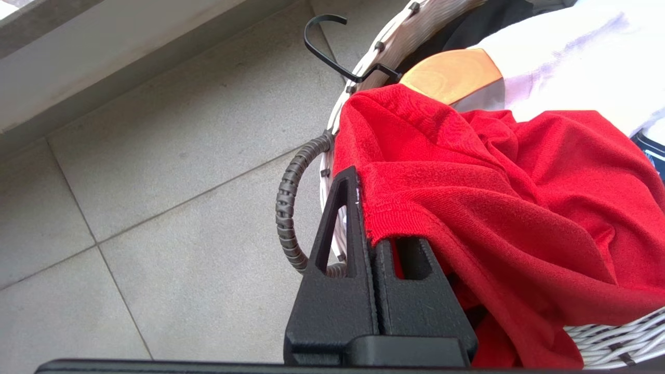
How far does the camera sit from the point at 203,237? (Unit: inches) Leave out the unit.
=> 28
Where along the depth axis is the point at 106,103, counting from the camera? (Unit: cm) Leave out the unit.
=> 69
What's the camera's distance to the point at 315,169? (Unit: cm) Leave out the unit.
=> 68
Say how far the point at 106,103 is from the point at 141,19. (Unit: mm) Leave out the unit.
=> 275
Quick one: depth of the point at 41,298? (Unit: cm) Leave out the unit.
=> 75
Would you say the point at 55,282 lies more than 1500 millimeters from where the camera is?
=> No
